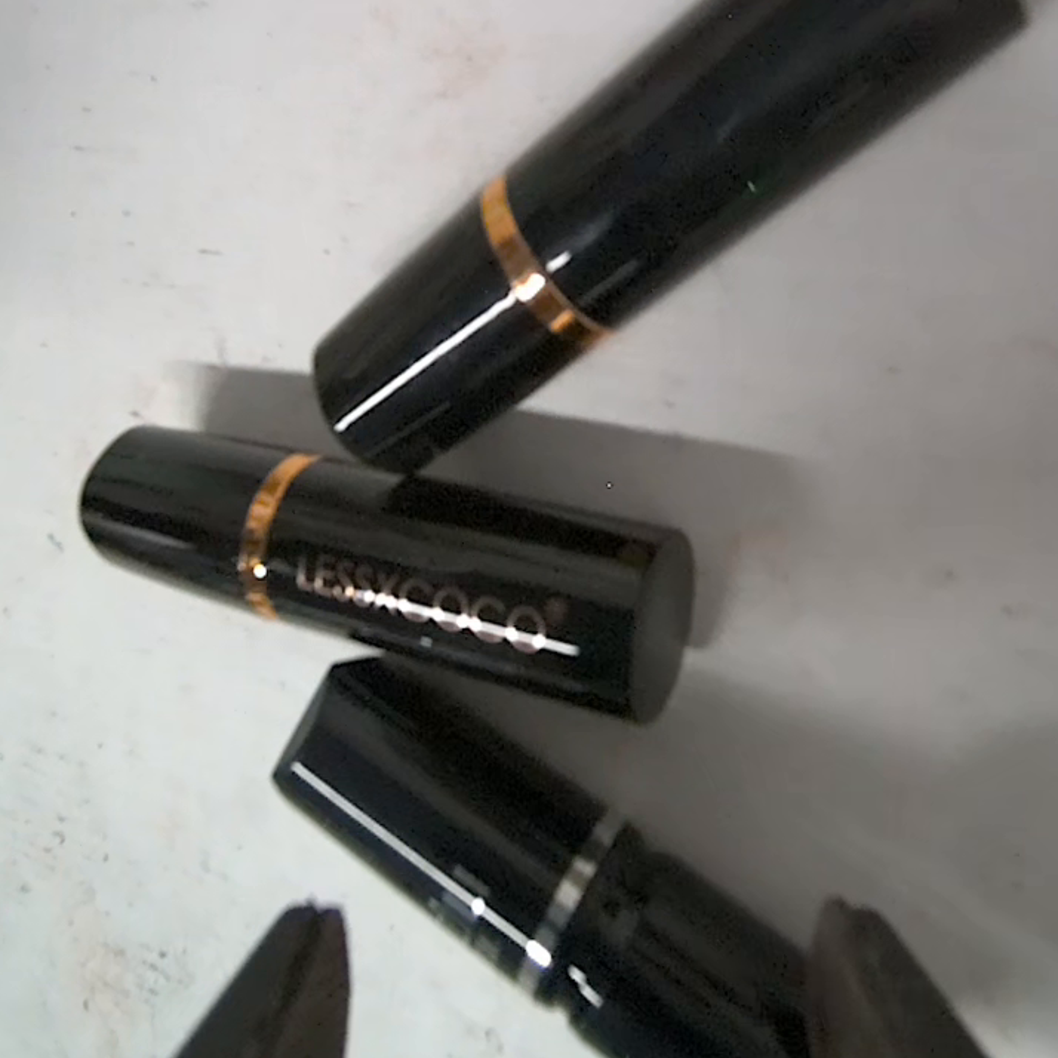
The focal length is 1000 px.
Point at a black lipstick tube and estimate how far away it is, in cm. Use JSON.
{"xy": [872, 2], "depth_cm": 8.2}
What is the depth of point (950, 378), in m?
0.10
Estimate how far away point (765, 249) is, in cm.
10.7
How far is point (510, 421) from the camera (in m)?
0.12
